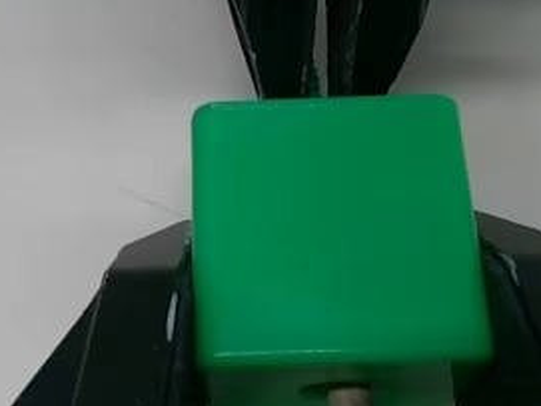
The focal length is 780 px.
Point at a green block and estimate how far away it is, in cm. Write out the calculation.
Location: (336, 259)
Opposite edges: (194, 263), (478, 254)
Size in pixels = √((478 − 194)² + (263 − 254)²) = 284 px
Real size ≈ 2.7 cm
Depth = focal length × real size ÷ size in pixels = 780 × 2.7 ÷ 284 = 7.4 cm
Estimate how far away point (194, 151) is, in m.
0.08
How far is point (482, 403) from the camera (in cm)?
7.6
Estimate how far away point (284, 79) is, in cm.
9.2
